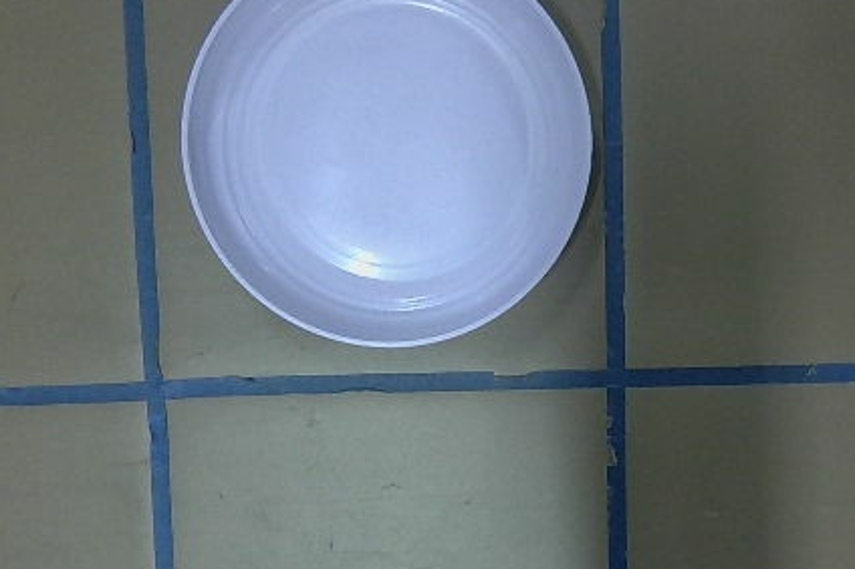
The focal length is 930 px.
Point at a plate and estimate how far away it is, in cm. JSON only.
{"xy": [390, 136], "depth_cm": 48.0}
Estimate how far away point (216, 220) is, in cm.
47.0
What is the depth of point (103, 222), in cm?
48.9
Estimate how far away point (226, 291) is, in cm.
49.2
